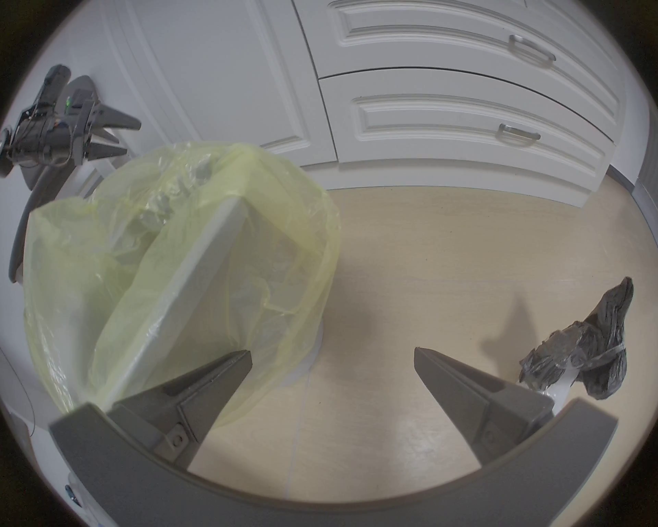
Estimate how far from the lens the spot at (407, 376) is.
In this image, the depth of the spot at (407, 376) is roughly 20.2cm.
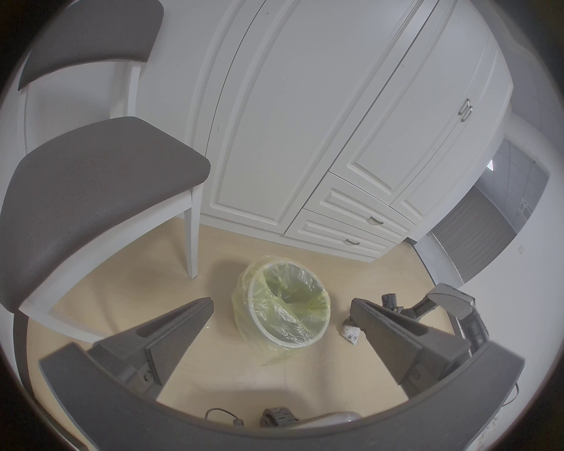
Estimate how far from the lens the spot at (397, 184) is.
In this image, the depth of the spot at (397, 184) is roughly 55.6cm.
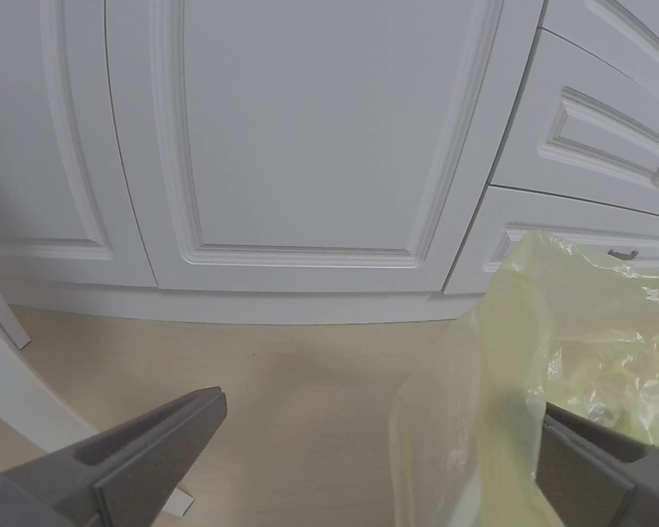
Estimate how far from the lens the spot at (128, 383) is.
In this image, the depth of the spot at (128, 383) is roughly 35.2cm.
